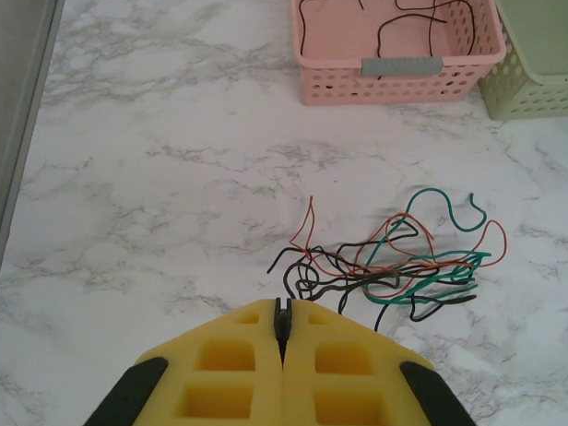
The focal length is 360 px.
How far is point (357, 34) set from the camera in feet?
1.52

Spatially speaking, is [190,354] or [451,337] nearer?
[190,354]

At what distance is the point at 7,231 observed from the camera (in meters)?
0.39

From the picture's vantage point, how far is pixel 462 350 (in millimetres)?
334

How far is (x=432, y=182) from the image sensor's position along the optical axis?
39.5cm

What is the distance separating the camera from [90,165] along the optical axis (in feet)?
1.34

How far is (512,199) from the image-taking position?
386 mm

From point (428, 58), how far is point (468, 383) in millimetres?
307

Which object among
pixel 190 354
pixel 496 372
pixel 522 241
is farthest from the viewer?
pixel 522 241

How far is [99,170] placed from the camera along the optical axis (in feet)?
1.33

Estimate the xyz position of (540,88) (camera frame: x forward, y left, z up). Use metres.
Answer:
(0.356, -0.256, 0.125)

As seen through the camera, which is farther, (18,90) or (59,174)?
(18,90)

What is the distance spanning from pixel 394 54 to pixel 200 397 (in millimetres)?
478

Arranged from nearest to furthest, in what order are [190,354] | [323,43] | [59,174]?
[190,354], [59,174], [323,43]

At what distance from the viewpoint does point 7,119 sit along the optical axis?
1.457 ft

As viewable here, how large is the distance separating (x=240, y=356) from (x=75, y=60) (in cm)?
52.5

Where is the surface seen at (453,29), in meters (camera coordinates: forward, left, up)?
(0.445, -0.211, 0.228)

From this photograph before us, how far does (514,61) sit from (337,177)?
0.692ft

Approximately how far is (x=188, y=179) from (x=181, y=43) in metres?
0.20

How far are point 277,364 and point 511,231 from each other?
389mm

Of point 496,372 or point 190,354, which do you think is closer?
point 190,354

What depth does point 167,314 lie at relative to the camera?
34.9 centimetres

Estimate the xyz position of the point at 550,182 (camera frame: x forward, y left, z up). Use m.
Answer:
(0.392, -0.291, 0.034)
